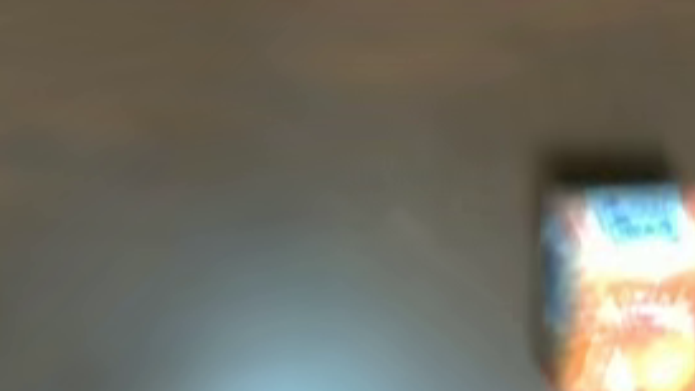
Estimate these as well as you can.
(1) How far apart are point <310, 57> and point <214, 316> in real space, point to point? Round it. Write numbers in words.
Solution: Ten centimetres.
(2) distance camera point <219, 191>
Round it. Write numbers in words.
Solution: Thirty centimetres.
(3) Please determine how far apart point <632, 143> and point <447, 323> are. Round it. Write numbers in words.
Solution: Ten centimetres.
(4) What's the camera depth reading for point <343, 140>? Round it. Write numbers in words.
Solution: Thirty centimetres.
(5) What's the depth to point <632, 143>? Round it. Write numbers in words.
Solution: Thirty-one centimetres.
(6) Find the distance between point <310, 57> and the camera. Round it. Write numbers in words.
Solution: Twenty-nine centimetres.
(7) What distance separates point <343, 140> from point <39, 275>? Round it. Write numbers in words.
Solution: Twelve centimetres.
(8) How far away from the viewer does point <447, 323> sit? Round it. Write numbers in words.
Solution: Thirty-one centimetres.
